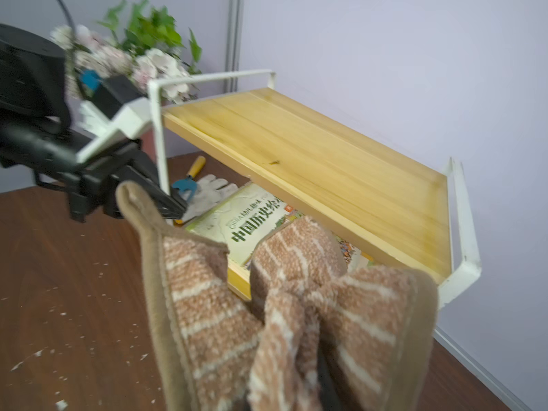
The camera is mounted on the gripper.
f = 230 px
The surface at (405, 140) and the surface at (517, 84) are 16 cm apart.
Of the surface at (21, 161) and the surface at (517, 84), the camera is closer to the surface at (21, 161).
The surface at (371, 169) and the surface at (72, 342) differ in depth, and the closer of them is the surface at (371, 169).
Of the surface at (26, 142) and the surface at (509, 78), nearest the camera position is the surface at (26, 142).
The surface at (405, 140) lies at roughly 45 cm from the camera.
